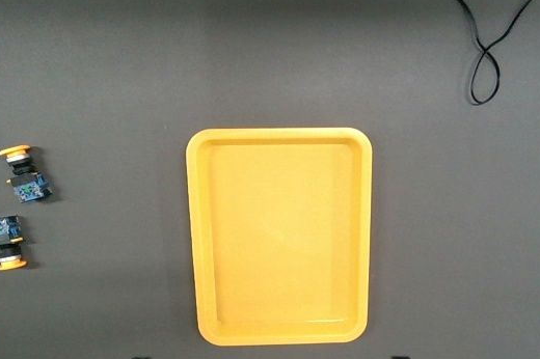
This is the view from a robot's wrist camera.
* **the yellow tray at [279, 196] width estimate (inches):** 10.4
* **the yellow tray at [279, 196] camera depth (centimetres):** 61.4
